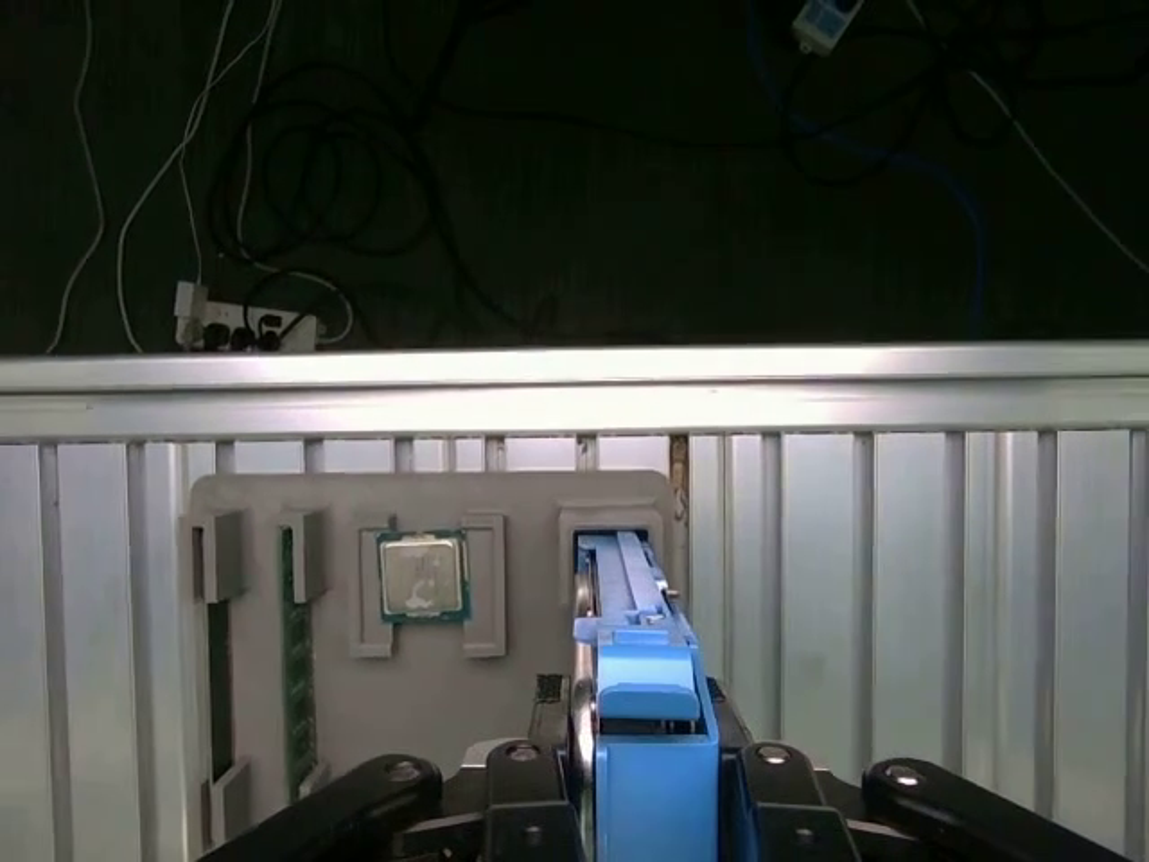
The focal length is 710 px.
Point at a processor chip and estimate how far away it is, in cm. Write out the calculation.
Location: (421, 564)
Edges: (421, 534), (424, 620)
Size in the image = √((424 - 421)² + (620 - 534)²) = 86 px
Physical size ≈ 3.6 cm
Distance from the camera = focal length × physical size / size in the image = 710 × 3.6 / 86 = 29.7 cm
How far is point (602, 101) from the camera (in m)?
1.114
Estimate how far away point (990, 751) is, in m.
0.310
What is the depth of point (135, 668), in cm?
31.4
